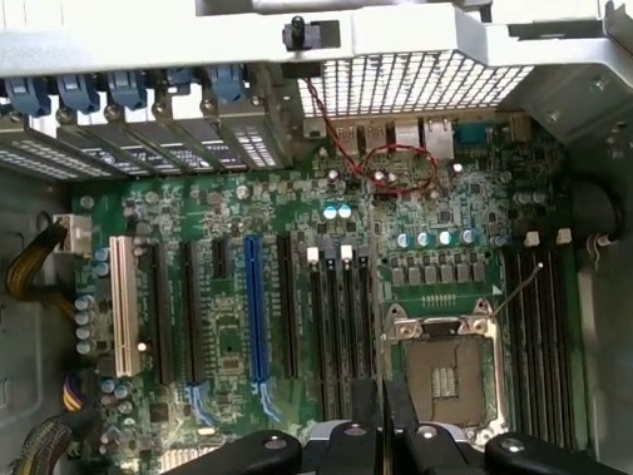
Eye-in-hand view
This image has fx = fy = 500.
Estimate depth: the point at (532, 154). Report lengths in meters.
0.318 meters
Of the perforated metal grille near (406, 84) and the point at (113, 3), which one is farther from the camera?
the point at (113, 3)
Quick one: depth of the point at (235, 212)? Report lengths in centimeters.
32.3 centimeters
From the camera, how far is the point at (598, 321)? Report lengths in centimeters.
29.5 centimeters
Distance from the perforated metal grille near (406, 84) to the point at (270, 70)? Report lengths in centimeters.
6.9 centimeters
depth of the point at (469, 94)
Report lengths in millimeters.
261 millimeters
